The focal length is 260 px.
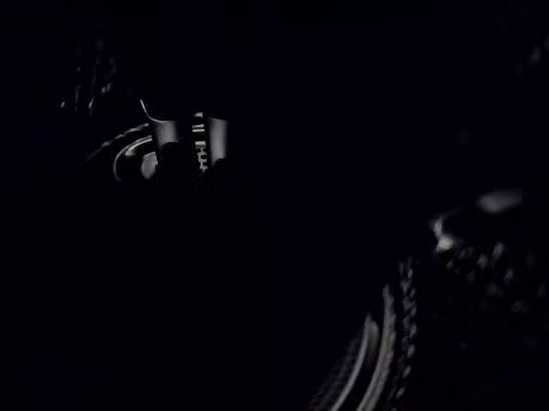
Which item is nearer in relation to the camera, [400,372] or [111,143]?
[400,372]

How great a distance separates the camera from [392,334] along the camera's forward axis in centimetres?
7.0

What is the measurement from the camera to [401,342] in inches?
2.64

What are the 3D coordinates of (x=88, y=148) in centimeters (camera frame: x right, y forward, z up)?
(-7.7, 10.3, 2.7)

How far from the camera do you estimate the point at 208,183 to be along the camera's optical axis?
0.348 ft

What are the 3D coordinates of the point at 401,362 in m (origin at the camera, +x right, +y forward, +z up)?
(0.031, 0.065, -0.037)

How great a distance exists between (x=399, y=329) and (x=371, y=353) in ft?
0.04

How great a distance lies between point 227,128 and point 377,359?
3.67 inches

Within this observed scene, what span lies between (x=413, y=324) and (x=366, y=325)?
13 mm

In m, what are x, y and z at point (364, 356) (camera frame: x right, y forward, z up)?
(0.024, 0.073, -0.040)

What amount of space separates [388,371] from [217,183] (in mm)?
85

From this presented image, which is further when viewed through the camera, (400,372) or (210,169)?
(210,169)

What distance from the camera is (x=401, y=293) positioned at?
7.2 cm

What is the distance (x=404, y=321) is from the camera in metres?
0.07

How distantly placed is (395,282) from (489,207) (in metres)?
0.03

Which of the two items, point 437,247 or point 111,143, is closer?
point 437,247

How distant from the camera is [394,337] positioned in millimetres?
69

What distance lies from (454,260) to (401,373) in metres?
0.03

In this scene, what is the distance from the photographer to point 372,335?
74 mm

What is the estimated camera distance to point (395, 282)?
0.242ft

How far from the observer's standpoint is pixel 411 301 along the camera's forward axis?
6.9 centimetres
